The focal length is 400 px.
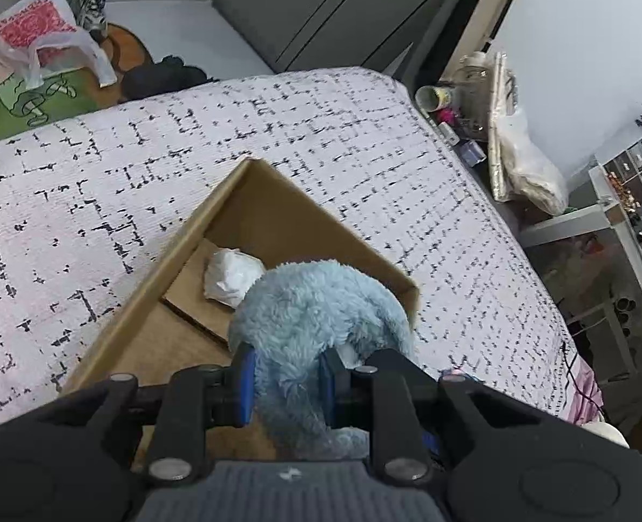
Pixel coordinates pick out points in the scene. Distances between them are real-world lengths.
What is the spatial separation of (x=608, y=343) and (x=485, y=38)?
100.5cm

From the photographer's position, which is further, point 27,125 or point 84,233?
point 27,125

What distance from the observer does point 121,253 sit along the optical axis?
260 millimetres

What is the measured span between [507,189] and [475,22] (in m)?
0.403

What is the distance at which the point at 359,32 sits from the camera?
1.173m

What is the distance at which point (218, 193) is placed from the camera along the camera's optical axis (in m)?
0.221

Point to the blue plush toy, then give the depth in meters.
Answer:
(315, 322), 0.143 meters

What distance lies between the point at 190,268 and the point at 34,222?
4.74 inches

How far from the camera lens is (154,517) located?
0.151 feet

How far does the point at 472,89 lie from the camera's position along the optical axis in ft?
2.824

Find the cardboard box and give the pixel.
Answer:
(163,274)

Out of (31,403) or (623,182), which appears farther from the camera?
(623,182)

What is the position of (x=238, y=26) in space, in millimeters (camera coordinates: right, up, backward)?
(-310, 932, -1378)

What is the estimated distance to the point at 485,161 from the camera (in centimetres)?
85.4

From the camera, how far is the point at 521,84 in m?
0.982

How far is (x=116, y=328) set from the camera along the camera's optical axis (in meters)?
0.154

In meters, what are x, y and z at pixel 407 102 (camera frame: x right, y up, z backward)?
(0.166, 0.296, -0.704)

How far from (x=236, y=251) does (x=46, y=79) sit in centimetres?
86.1

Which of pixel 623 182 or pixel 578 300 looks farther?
pixel 578 300
